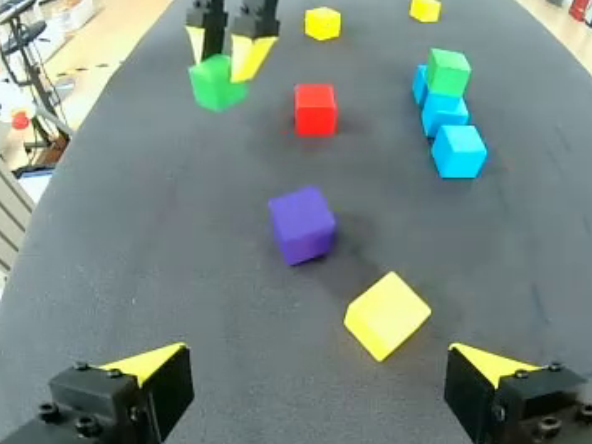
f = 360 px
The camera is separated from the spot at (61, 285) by 21 cm.
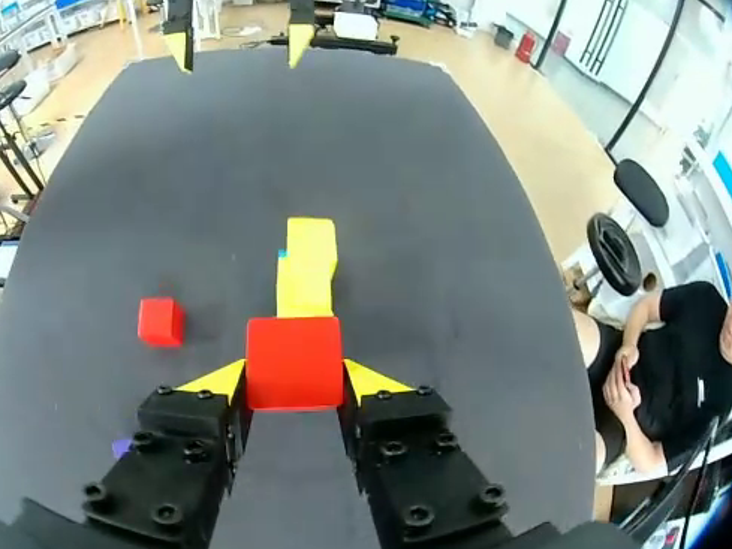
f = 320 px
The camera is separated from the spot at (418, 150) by 40 cm.
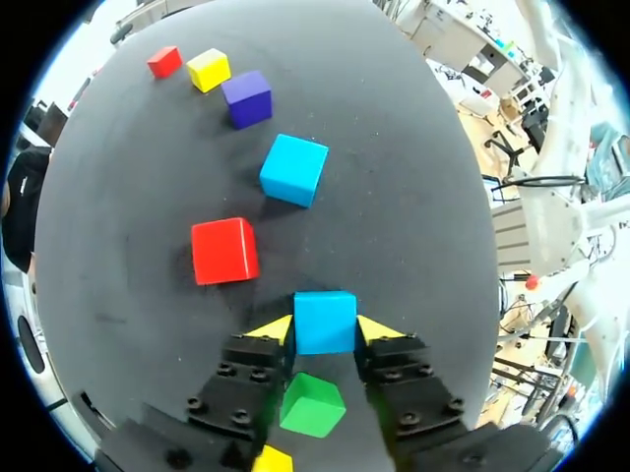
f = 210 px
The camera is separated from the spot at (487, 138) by 127 cm.
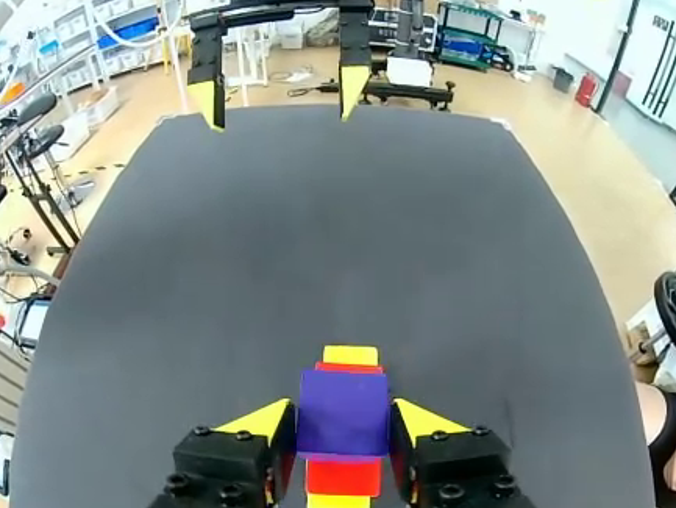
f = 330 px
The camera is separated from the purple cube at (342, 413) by 10 cm.
